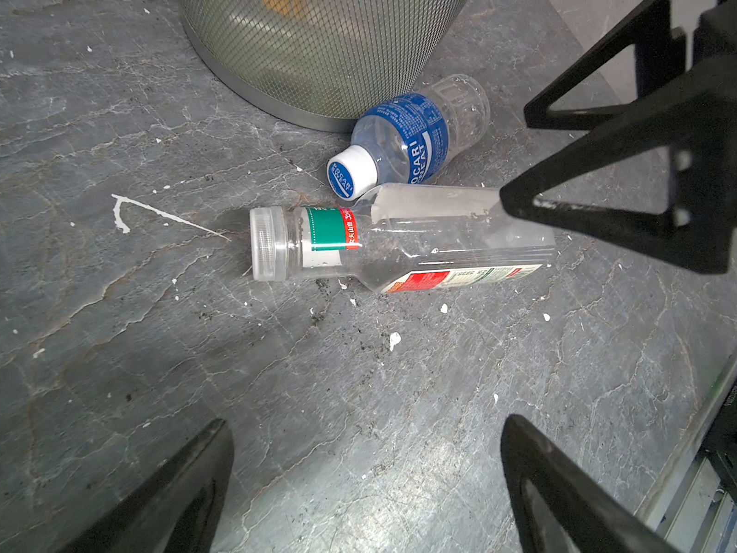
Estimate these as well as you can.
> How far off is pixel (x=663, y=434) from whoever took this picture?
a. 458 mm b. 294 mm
b. 294 mm
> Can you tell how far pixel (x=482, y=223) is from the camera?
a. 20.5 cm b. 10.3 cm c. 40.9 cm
a. 20.5 cm
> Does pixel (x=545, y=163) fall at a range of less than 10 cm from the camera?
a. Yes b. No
b. No
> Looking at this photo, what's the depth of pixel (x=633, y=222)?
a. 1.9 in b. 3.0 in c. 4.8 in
c. 4.8 in
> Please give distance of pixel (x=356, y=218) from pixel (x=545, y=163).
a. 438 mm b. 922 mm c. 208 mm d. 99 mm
d. 99 mm
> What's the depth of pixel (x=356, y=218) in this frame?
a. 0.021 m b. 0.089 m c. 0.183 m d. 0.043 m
c. 0.183 m
